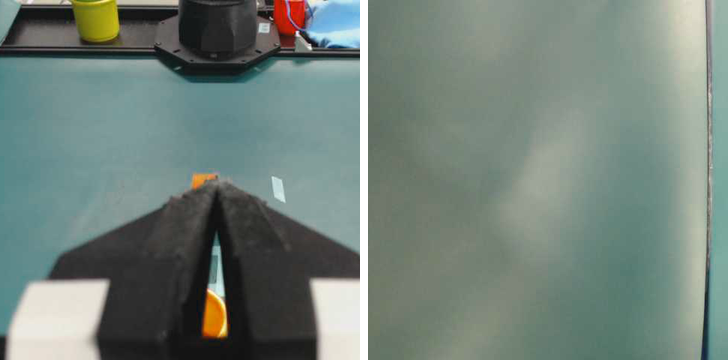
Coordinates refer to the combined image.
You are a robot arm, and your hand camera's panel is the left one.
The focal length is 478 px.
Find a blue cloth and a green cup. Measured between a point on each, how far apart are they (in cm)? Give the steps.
Blue cloth: pixel (348, 22), depth: about 89.6 cm
Green cup: pixel (97, 18), depth: about 82.7 cm
Gap across the image: about 45.6 cm
Depth gap = 89.6 - 82.7 = 6.9 cm
Distance = sqrt(gap across the image^2 + depth gap^2) = sqrt(45.6^2 + 6.9^2) = 46.1 cm
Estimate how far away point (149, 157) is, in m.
0.600
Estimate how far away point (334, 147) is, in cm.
63.0
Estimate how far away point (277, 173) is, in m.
0.582
